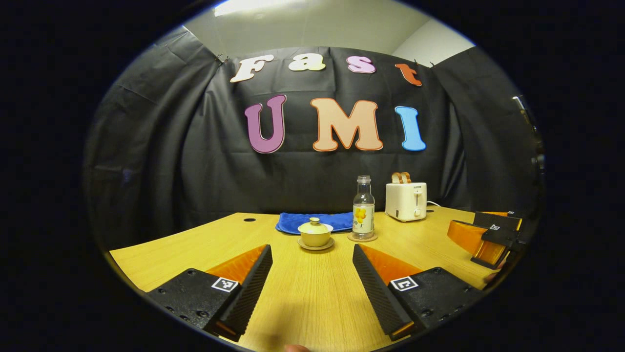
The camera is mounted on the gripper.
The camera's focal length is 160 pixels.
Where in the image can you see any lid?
315,226
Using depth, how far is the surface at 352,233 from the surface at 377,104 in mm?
Around 731 mm.
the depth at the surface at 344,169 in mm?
Around 723 mm.
